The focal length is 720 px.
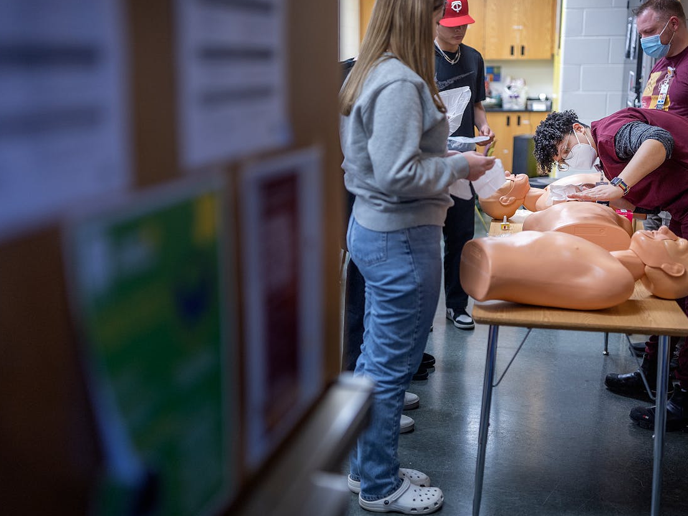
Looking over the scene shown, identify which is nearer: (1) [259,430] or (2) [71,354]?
(2) [71,354]

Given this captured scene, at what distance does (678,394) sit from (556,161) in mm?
969

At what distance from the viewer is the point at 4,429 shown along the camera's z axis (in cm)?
38

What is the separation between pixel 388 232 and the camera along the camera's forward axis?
1776mm

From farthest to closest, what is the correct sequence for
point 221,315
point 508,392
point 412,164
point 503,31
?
1. point 503,31
2. point 508,392
3. point 412,164
4. point 221,315

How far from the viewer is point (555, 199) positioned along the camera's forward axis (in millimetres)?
2748

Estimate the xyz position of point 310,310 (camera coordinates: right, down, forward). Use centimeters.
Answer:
(-3, 5, 75)

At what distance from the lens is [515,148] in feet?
24.5

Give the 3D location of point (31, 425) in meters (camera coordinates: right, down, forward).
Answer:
(-0.17, 0.09, 0.40)

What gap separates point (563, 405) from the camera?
2.84 m

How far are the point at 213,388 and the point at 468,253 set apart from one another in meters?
1.45

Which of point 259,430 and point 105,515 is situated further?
point 259,430

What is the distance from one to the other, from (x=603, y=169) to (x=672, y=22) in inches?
37.3

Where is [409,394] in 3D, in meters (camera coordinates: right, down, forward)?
(0.26, 0.55, 2.86)

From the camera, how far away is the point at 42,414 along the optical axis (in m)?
0.41

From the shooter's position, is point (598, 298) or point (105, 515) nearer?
point (105, 515)

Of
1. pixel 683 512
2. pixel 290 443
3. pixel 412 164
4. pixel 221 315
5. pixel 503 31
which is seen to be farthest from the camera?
pixel 503 31

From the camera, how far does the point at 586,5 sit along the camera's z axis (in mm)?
5830

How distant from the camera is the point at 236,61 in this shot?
57 cm

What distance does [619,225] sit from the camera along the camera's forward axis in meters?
2.41

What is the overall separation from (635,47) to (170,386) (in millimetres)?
5402

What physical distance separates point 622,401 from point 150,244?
2.77m
